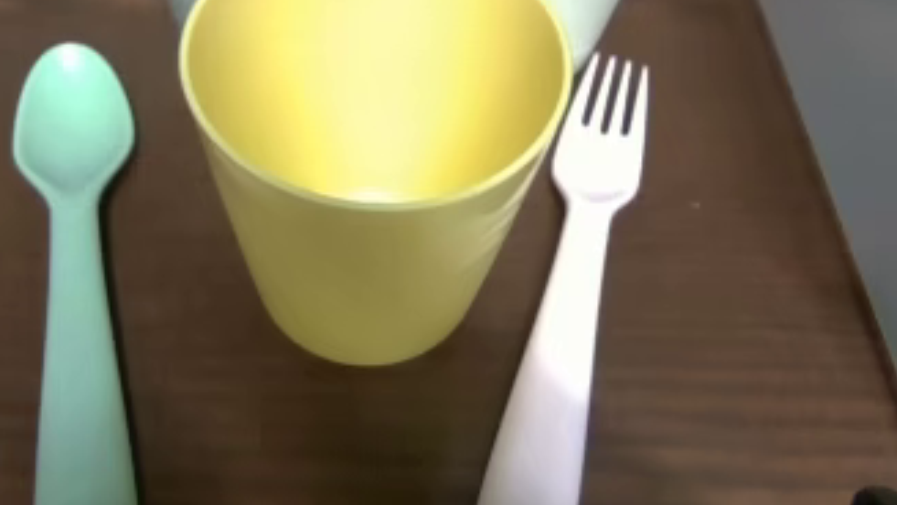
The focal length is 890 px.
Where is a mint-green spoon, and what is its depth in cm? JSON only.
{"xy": [72, 119], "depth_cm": 24.9}
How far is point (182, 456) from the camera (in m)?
0.208
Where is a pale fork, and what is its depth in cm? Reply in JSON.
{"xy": [530, 498], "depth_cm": 20.2}
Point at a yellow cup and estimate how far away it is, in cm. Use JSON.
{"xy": [377, 45], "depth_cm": 20.8}
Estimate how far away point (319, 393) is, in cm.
21.9
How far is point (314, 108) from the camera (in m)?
0.217
